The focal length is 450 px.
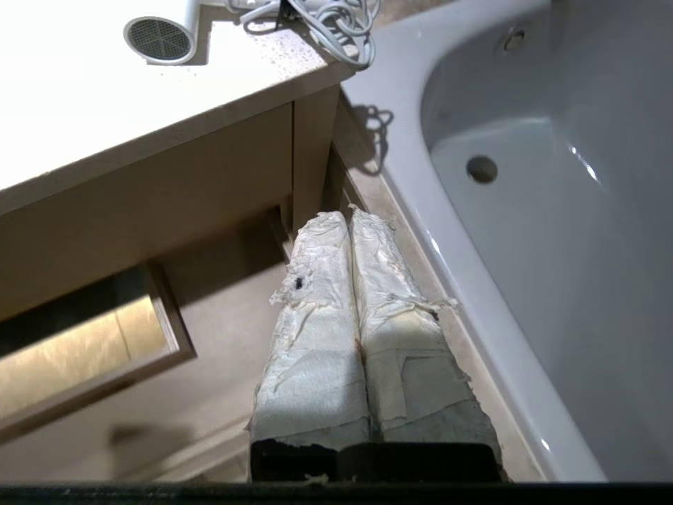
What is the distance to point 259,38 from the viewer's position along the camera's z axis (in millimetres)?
469

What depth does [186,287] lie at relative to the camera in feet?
3.078

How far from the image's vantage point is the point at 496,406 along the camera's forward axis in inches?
24.01

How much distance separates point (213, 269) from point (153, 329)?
177 mm

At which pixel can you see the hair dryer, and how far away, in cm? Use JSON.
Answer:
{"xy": [163, 32], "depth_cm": 41.2}

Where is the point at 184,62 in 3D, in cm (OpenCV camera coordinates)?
(-15.4, -19.3, 44.6)

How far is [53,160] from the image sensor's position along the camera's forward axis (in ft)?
1.294

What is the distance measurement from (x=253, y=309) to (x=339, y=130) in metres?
0.426

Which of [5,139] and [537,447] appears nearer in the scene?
[5,139]

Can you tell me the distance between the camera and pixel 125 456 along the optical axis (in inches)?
32.63

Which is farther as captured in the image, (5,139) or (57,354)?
(57,354)

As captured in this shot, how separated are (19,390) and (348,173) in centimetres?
79.2

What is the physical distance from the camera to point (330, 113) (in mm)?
550

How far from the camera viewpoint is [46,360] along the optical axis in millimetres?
888

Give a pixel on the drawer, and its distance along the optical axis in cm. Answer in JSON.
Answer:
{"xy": [171, 348], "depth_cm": 82.0}

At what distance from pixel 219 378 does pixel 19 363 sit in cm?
41.8

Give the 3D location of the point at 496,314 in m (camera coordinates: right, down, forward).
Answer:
(0.223, 0.087, 0.642)

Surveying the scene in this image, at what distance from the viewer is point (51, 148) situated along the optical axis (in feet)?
1.309

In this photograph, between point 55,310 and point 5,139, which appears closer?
point 5,139
